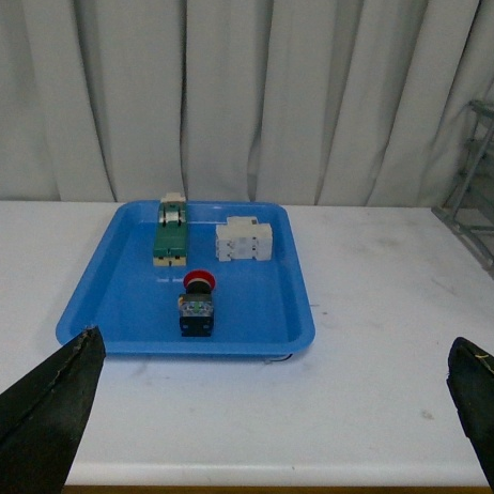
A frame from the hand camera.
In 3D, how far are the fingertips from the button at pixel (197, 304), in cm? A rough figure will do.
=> 36 cm
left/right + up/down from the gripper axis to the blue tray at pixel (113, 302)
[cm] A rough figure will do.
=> left by 15 cm; down by 25 cm
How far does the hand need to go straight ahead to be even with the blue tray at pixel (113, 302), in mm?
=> 339 mm
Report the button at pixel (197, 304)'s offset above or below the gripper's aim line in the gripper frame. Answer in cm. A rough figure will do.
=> down by 22 cm
